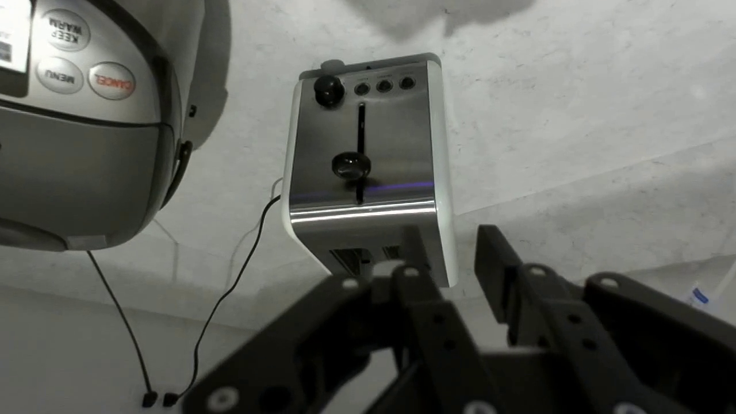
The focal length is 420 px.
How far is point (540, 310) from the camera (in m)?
0.106
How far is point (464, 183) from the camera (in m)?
0.664
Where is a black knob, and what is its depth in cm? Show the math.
Pixel: (328, 85)
Edges: (329, 75), (329, 107)
Size in the image = 107 - 75 = 32 px
True size: about 2.9 cm
Distance from the camera = focal length * true size / size in the image = 420 * 2.9 / 32 = 38.1 cm
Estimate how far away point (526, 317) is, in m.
0.124
